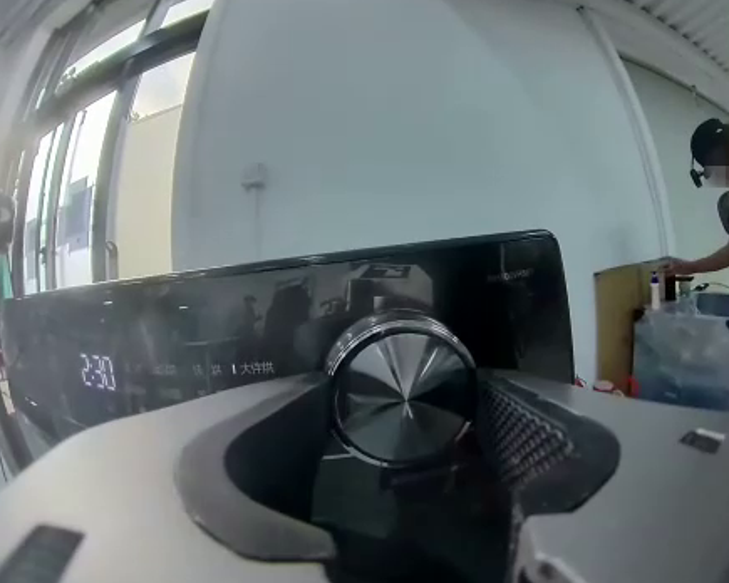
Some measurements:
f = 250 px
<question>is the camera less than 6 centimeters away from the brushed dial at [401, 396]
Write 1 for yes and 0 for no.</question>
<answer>0</answer>
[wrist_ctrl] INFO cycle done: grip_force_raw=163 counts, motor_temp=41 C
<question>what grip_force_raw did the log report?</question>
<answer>The log reported a grip_force_raw of 163 counts.</answer>
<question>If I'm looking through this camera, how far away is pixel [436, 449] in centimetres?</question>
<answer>It's roughly 10.8 centimeters from the lens.</answer>
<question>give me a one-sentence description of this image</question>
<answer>A gripper's jaws sit on either side of a round metallic knob on a glossy black appliance panel, with a pale wall and windows behind and a person partly visible at the right edge.</answer>
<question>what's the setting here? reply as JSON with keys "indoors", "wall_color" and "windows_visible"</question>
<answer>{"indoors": true, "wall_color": "pale grey-white", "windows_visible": true}</answer>
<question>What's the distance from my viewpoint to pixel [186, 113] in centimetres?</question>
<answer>Depth: 82.4 centimeters.</answer>
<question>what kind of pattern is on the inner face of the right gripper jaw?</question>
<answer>Textured, grid-like grip pattern</answer>
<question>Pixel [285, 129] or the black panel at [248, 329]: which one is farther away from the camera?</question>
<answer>Pixel [285, 129] is the more distant one.</answer>
